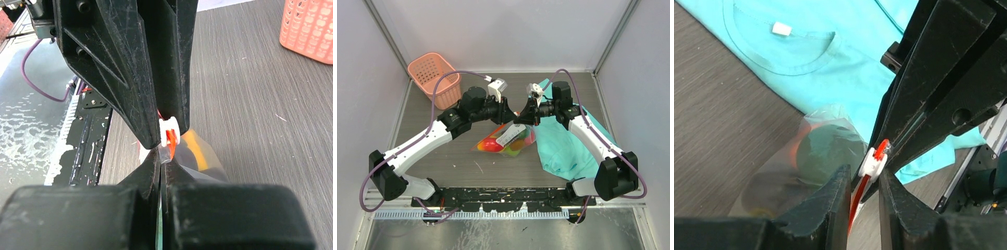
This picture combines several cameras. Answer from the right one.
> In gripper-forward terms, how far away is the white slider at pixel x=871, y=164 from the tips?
0.005 meters
